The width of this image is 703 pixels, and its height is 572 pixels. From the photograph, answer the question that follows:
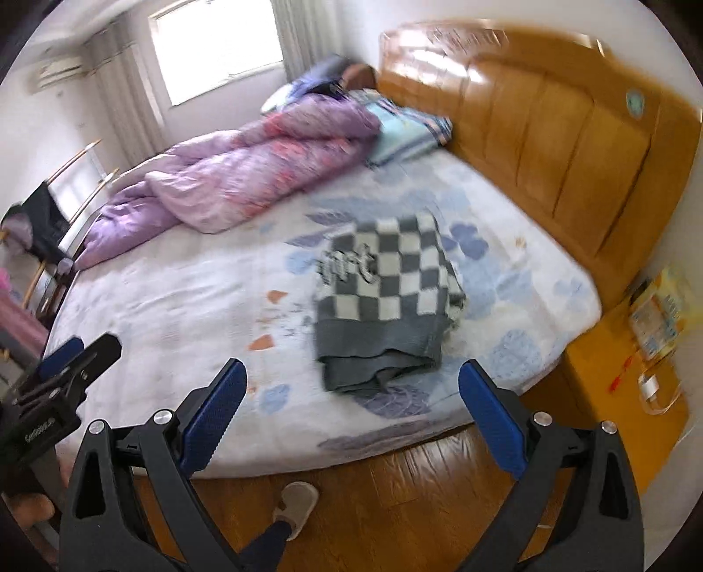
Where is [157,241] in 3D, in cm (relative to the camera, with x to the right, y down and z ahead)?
(-68.5, -16.9, 78.0)

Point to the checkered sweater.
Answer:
(386,303)

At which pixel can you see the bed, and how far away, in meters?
(176, 299), 0.563 meters

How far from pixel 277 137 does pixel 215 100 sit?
8.514 feet

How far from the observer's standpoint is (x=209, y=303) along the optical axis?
538 millimetres

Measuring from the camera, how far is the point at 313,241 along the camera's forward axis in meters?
0.63

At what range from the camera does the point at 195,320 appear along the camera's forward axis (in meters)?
0.51

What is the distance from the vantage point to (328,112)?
2.205 feet

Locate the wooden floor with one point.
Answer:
(417,506)

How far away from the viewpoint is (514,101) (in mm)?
523

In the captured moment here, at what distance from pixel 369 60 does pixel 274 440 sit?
2.65 m

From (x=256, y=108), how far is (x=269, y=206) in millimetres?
2625

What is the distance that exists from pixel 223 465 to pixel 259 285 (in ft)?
1.20

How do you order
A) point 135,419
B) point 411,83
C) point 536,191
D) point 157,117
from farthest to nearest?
point 157,117 → point 411,83 → point 536,191 → point 135,419

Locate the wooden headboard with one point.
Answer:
(562, 131)

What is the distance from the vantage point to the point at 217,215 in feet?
2.29

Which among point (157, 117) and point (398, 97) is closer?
point (398, 97)

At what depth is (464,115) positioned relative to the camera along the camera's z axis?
2.453 ft

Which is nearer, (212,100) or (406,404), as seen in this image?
(406,404)

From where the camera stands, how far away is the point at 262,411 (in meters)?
0.38

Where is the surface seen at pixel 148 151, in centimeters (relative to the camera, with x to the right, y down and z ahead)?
(-249.5, -171.0, 234.2)
